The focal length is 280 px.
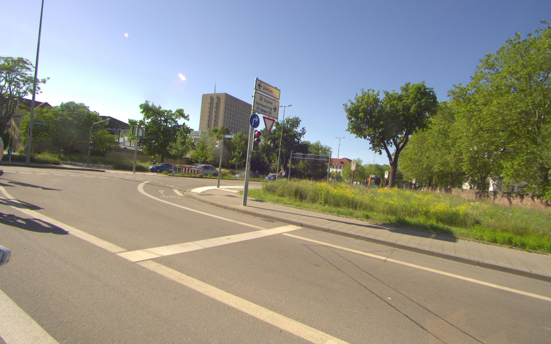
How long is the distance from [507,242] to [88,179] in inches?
755

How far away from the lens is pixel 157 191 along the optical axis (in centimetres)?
1479

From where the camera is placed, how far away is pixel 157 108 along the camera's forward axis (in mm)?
51463

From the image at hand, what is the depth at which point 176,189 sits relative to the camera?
16712mm

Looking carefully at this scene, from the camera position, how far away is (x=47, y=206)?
760 cm

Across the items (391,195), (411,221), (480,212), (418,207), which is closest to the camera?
(411,221)

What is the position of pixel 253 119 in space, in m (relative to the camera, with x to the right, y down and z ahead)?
(-0.97, -2.46, 12.00)

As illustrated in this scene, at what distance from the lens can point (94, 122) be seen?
131ft

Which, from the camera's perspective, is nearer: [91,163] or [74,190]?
[74,190]

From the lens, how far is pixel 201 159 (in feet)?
208

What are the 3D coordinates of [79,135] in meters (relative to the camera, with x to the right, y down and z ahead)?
(-26.41, -5.70, 37.92)

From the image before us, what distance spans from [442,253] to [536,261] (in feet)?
8.81

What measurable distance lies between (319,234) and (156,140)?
48711mm

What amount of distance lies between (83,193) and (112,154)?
171 ft

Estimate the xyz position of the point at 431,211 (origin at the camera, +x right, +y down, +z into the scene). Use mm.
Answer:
(6381, 1279, 11708)

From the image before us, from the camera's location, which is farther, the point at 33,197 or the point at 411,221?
the point at 411,221

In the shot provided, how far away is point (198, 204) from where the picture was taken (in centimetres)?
1207

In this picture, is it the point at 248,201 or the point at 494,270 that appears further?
the point at 248,201

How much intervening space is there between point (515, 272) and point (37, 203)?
492 inches

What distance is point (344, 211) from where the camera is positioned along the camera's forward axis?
40.5 ft

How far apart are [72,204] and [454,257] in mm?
10724

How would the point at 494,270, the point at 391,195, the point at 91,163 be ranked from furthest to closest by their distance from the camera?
the point at 91,163
the point at 391,195
the point at 494,270

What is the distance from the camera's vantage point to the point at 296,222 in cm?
979
